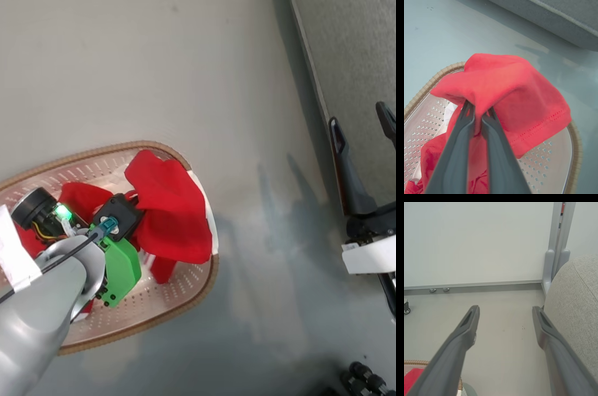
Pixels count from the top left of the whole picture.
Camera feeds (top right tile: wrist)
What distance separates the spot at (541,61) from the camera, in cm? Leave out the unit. 38.7
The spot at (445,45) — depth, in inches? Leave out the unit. 13.0
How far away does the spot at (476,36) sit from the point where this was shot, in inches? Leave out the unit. 14.2
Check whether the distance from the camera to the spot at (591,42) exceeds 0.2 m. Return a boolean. True
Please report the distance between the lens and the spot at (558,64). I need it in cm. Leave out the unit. 39.7
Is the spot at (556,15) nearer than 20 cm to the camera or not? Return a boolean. False
